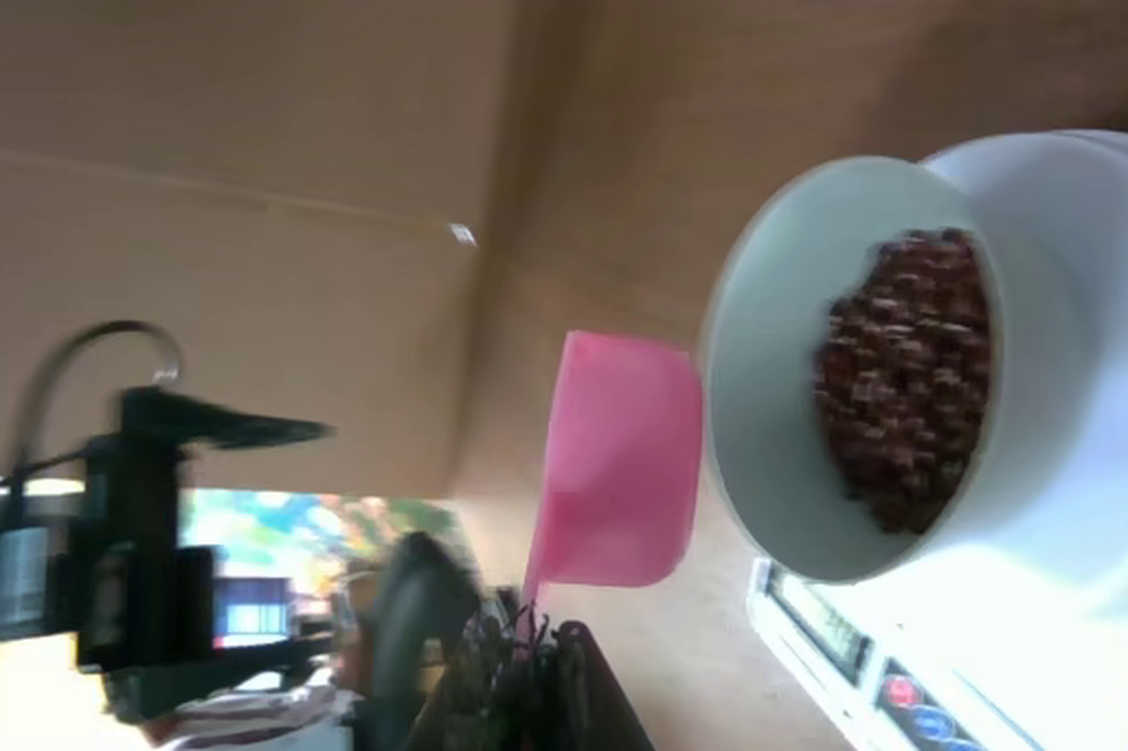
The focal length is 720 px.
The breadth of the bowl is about 117 mm.
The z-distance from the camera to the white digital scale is 211 mm.
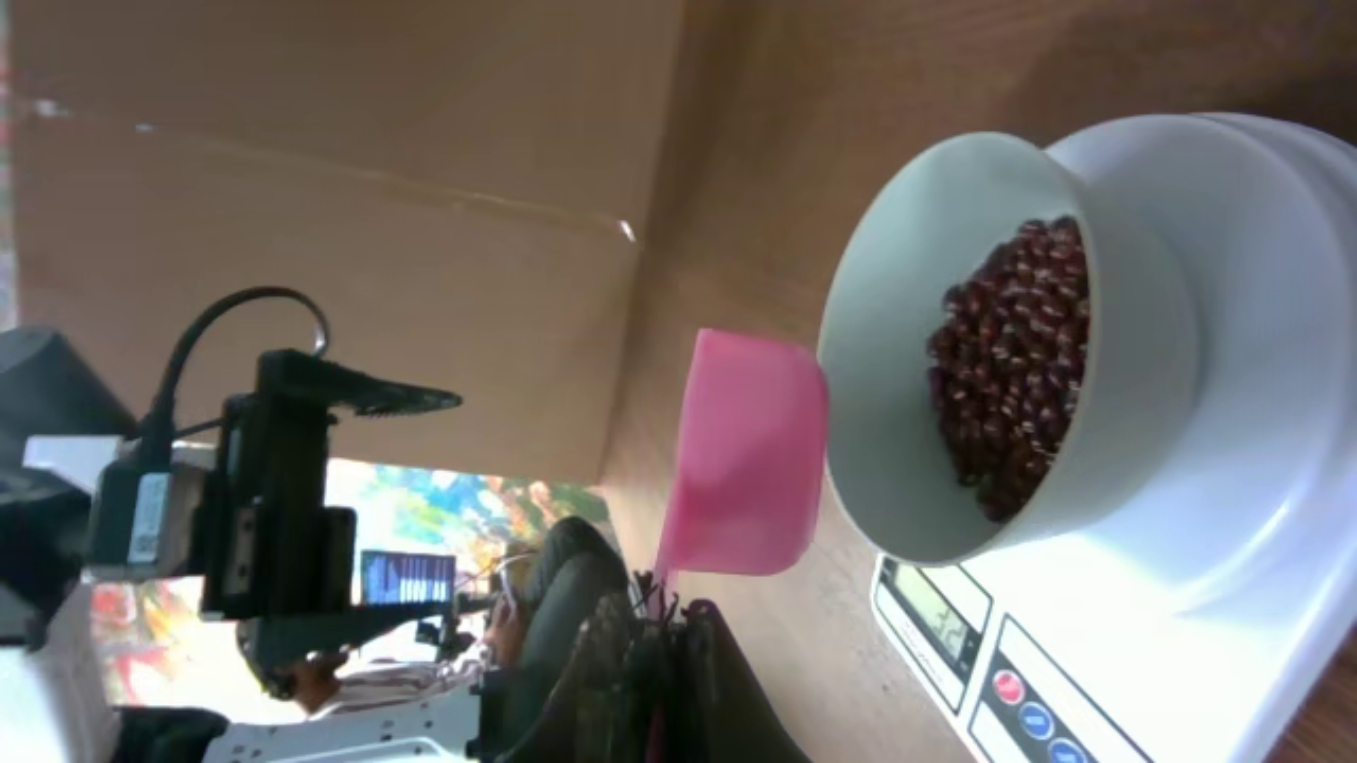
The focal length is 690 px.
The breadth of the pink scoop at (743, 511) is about 24 mm.
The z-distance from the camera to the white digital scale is 190 mm.
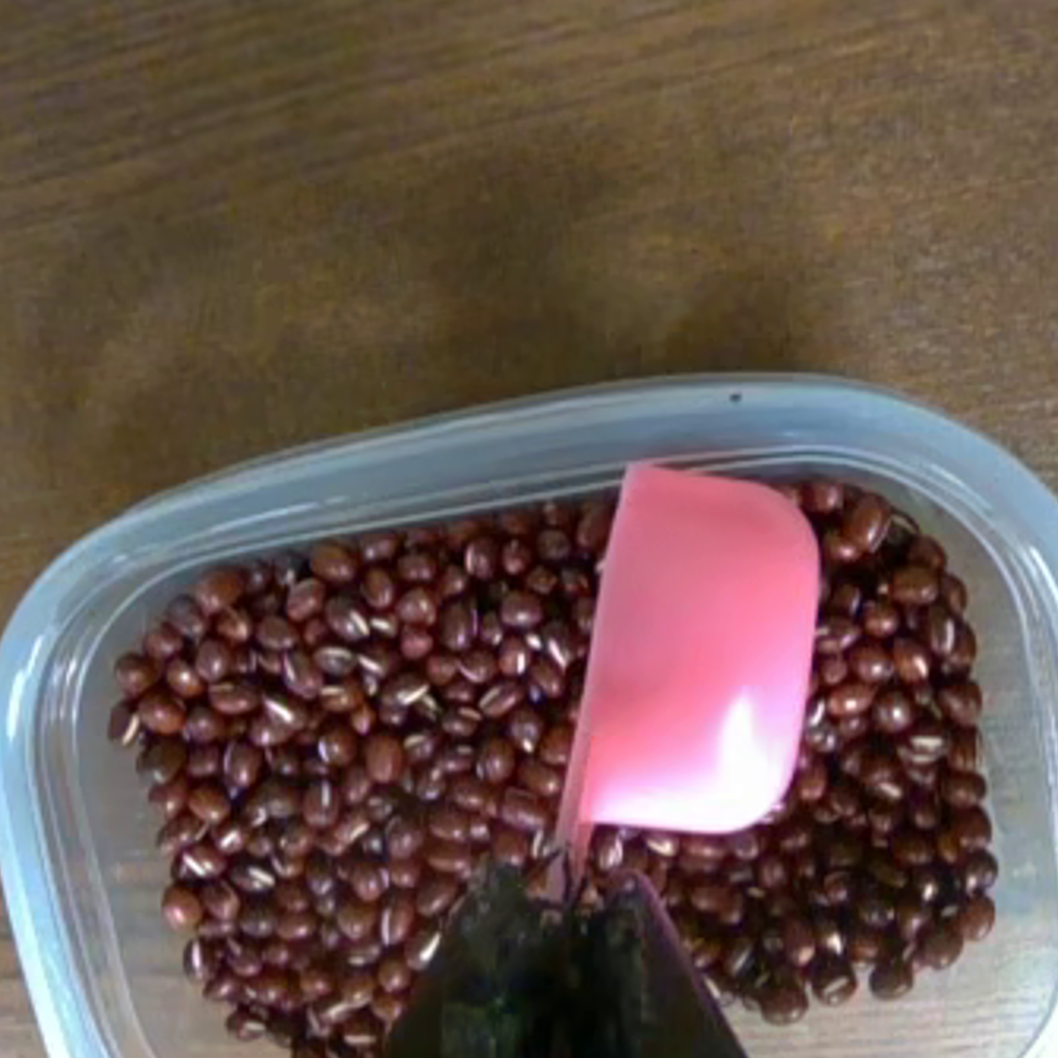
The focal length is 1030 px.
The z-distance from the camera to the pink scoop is 114 mm.
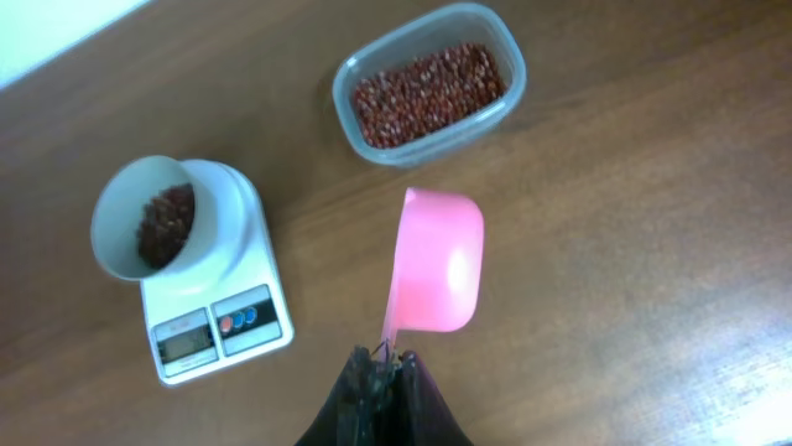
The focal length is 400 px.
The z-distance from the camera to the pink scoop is 104 mm.
